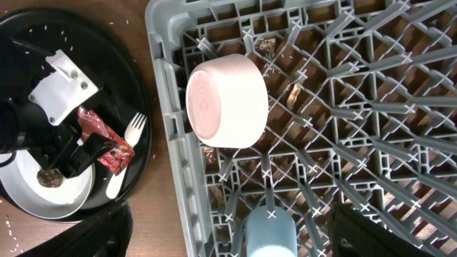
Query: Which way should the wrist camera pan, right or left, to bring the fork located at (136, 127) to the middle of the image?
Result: Left.
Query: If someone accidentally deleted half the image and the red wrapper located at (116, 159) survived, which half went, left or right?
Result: Right.
